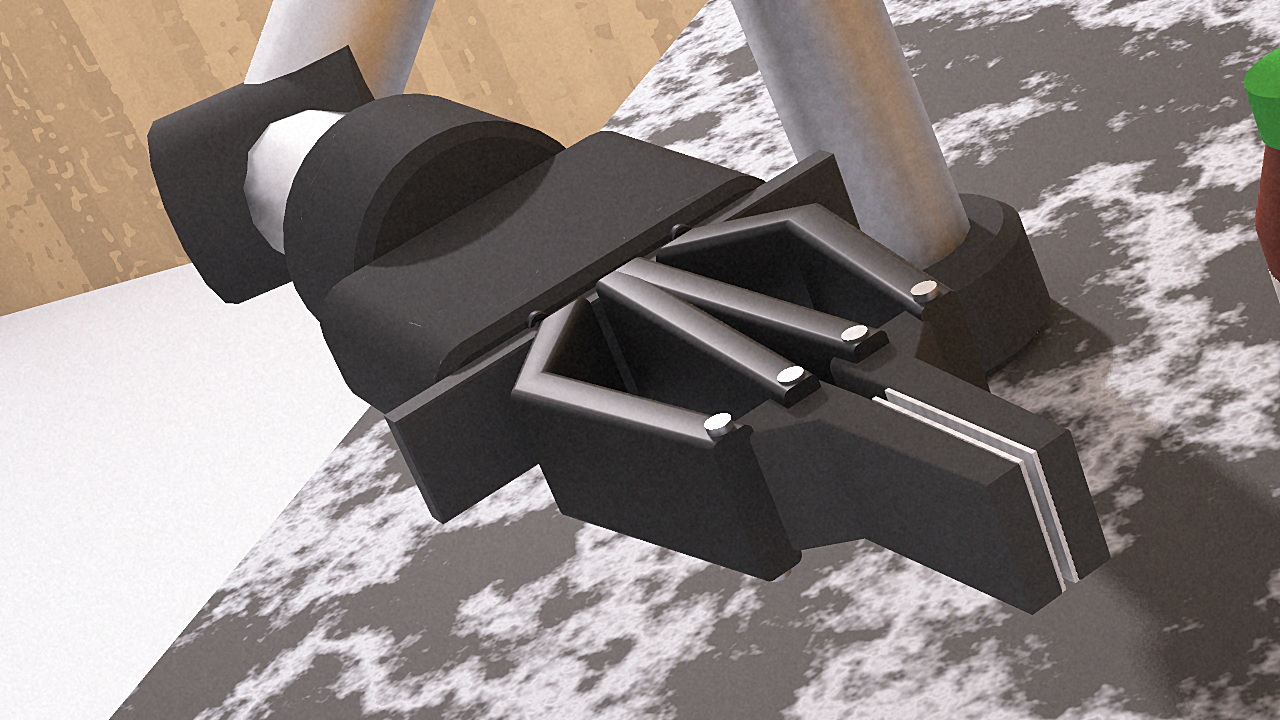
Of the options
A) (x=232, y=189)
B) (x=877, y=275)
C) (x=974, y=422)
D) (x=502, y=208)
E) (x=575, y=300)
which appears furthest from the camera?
(x=232, y=189)

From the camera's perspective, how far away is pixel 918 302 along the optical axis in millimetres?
384

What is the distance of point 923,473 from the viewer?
0.35 metres

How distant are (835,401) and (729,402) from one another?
0.03m

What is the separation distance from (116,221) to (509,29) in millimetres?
774

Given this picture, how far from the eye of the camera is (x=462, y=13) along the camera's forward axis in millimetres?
3253

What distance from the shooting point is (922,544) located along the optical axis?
1.183 ft

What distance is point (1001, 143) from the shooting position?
0.81 m

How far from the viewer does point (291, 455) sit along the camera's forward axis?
2803mm

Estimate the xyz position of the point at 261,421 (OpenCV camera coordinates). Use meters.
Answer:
(-0.481, 0.078, 2.936)

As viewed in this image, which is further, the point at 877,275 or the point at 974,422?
the point at 877,275

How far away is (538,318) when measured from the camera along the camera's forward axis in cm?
43.6

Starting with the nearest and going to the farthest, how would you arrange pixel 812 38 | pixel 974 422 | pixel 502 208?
pixel 974 422 < pixel 502 208 < pixel 812 38

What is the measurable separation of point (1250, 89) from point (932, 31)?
44.0 centimetres

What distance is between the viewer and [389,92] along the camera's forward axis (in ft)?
1.95

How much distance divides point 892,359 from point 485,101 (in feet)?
9.77

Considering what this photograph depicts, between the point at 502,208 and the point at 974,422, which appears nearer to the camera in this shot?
the point at 974,422

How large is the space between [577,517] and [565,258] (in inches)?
2.28

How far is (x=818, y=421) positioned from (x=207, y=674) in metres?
0.38

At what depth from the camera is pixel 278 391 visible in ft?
9.84

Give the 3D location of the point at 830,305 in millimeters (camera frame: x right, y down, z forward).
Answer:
(35, -10, 428)

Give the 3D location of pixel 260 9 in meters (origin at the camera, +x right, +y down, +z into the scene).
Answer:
(-0.549, -0.507, 3.338)

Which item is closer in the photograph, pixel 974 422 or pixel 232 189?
pixel 974 422
